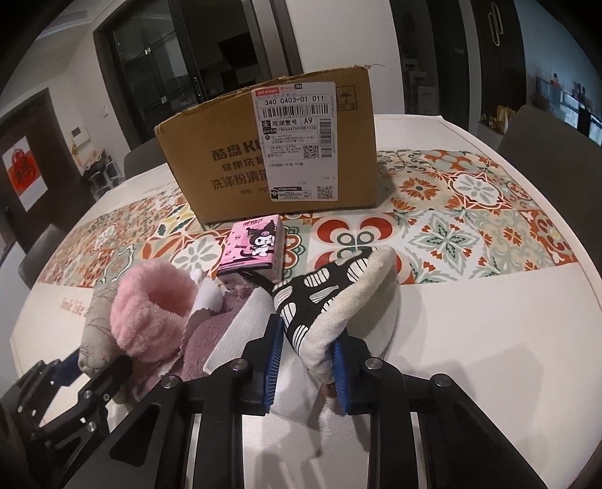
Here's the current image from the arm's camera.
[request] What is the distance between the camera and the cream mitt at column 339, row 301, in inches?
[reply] 3.9 inches
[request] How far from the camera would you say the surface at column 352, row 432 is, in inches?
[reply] 4.2 inches
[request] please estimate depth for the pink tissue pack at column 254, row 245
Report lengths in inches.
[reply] 7.7 inches
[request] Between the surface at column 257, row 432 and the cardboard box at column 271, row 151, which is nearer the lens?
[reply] the surface at column 257, row 432
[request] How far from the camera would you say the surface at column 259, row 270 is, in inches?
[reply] 7.0 inches
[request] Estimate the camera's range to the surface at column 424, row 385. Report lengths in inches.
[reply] 2.5 inches
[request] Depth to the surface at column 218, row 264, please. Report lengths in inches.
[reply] 9.1 inches
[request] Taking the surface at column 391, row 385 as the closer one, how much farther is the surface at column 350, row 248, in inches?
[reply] 5.8 inches
